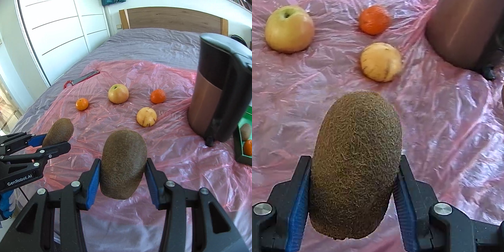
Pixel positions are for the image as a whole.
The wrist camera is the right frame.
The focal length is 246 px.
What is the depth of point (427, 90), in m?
0.299
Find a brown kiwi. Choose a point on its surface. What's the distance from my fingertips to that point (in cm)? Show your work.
Where the fingertips would meet: at (349, 163), depth ≈ 13.1 cm
Brown kiwi: at (355, 189), depth ≈ 9.2 cm
Ahead = object depth - fingertip depth = 9.2 - 13.1 = -3.9 cm
Right of the fingertips ≈ 0.2 cm
Down from the fingertips ≈ 0.1 cm
Distance = √(ahead² + right² + down²) = √((-3.9)² + 0.2² + 0.1²) = 3.9 cm
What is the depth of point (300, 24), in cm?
30.8
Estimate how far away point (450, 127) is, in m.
0.264
